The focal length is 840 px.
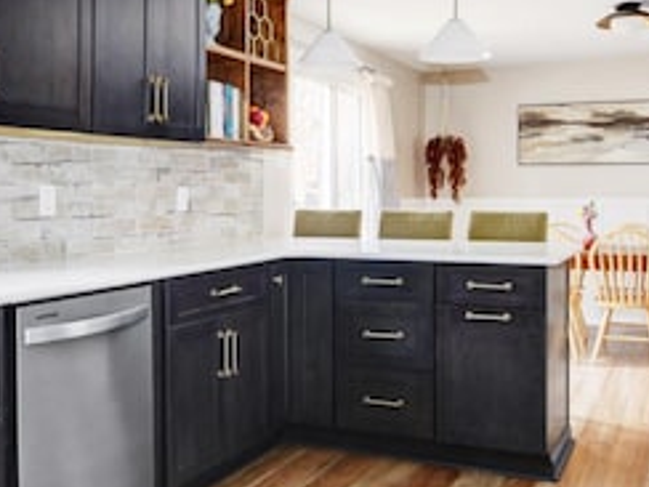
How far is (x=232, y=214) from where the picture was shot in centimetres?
443

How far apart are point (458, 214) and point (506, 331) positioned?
4.36 metres

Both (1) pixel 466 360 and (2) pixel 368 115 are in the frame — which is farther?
(2) pixel 368 115

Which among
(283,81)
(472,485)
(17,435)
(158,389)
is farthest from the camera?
(283,81)

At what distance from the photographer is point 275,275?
3574 mm

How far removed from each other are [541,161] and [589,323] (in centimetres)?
148

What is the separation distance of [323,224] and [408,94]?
299cm

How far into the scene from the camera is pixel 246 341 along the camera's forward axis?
3.35 meters

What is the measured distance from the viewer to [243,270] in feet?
10.8

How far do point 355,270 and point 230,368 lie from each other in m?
0.71

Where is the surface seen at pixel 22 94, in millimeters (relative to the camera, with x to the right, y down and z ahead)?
(-957, -472, 2577)

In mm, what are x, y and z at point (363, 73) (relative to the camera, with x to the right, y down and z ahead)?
(266, -1221, 5930)

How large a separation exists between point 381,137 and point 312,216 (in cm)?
183

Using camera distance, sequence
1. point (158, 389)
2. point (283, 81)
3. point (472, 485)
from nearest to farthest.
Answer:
1. point (158, 389)
2. point (472, 485)
3. point (283, 81)

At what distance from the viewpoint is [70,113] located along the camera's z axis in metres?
2.79

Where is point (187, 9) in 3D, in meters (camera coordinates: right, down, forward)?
(-0.58, -0.99, 3.44)

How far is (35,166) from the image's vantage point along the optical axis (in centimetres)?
304

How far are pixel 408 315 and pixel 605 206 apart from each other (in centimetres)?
412

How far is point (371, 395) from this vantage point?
358cm

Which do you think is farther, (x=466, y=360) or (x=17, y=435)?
(x=466, y=360)

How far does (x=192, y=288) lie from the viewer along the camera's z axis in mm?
2975

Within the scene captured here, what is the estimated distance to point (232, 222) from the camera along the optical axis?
14.5ft

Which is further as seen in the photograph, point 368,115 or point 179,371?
point 368,115
